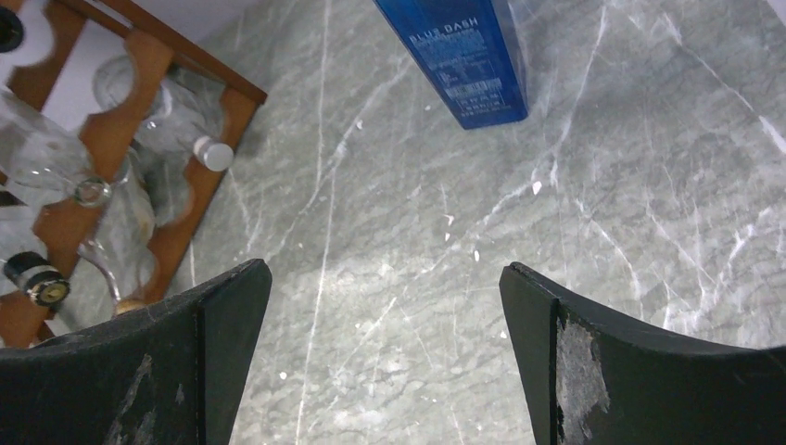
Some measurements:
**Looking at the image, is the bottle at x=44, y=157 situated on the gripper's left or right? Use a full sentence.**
With the gripper as reference, the bottle at x=44, y=157 sits to the left.

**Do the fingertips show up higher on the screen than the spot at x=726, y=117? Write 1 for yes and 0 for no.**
0.

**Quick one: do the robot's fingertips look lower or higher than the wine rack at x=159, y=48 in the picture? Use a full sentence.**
In the picture, the robot's fingertips appear lower than the wine rack at x=159, y=48.

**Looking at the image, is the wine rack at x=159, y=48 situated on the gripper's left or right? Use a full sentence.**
With the gripper as reference, the wine rack at x=159, y=48 sits to the left.

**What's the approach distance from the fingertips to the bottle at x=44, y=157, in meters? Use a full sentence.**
Along where the gripper points, the separation between its tips and the bottle at x=44, y=157 is 0.199 m.

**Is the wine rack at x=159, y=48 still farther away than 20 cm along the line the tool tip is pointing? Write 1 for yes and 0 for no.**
1

